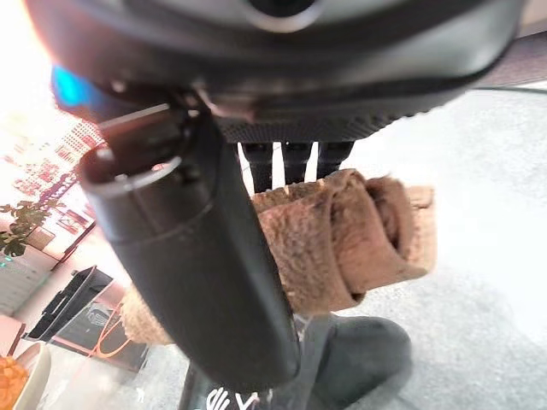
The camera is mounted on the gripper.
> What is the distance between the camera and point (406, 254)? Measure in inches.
4.1 inches
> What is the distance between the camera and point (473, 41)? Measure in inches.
2.0 inches
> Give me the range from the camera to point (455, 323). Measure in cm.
38.6 centimetres
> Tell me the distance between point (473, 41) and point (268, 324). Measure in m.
0.086 metres
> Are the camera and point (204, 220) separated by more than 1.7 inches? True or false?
true
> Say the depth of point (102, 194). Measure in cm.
5.3 centimetres
